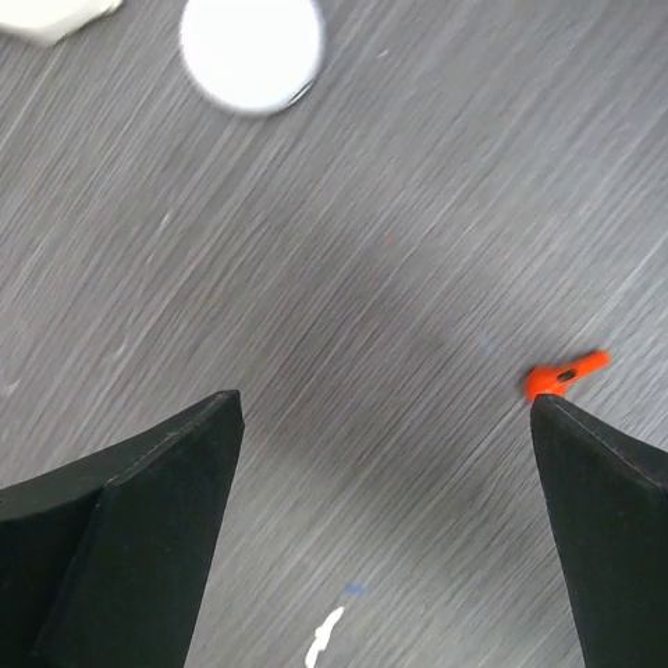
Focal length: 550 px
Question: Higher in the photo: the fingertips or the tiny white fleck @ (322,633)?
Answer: The fingertips.

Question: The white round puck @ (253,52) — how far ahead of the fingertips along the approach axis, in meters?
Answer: 0.115

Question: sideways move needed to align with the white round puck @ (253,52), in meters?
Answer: left 0.046

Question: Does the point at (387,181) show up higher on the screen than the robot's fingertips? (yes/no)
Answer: Yes.

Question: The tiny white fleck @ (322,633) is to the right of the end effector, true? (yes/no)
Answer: No.

